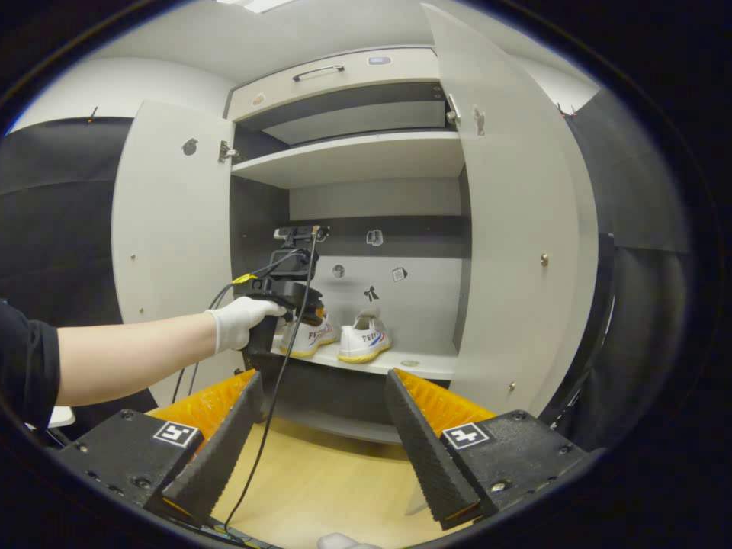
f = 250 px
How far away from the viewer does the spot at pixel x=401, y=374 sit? 14.0 cm
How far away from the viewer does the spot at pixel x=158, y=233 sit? 30.0 cm
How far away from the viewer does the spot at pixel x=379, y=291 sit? 67.7 cm
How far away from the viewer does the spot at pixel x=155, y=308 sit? 29.7 cm
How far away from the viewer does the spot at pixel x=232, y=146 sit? 43.1 cm
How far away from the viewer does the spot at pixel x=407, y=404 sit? 10.7 cm
